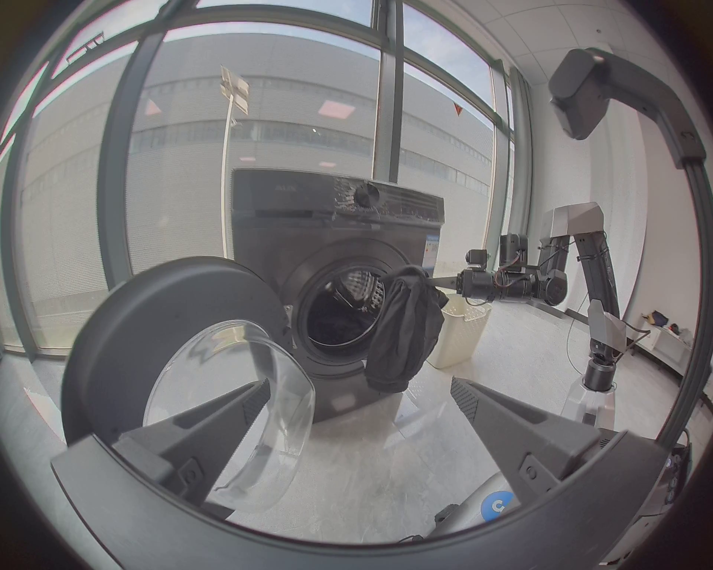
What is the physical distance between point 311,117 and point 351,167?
1.231 feet

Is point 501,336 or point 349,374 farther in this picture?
point 501,336

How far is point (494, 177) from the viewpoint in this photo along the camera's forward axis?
161.0 centimetres

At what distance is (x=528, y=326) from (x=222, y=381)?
221.9 cm

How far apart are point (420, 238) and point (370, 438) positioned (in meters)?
0.728

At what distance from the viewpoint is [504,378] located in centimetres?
86.7

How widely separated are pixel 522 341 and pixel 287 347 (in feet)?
5.665

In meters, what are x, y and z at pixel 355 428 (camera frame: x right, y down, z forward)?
(-0.004, 0.561, 0.632)

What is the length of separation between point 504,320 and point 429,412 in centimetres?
139.3

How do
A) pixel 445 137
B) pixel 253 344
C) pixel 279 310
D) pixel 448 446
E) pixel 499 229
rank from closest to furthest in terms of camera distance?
pixel 253 344 → pixel 279 310 → pixel 448 446 → pixel 445 137 → pixel 499 229

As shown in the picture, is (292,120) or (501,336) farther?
(501,336)

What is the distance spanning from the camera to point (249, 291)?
0.271 m

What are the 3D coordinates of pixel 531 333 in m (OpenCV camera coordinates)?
(1.571, 0.452, 1.325)

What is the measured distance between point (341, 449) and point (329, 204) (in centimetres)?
77.4

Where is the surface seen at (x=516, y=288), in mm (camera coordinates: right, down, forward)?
(304, 10, 301)

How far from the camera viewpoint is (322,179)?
386mm

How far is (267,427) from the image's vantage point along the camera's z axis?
25.4 cm

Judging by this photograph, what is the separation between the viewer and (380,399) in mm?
753

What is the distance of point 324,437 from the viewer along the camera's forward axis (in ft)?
1.915

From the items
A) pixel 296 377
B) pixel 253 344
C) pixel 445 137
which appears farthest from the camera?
pixel 445 137

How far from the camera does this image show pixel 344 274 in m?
0.484

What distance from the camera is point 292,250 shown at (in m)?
0.406

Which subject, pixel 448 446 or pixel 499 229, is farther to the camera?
pixel 499 229
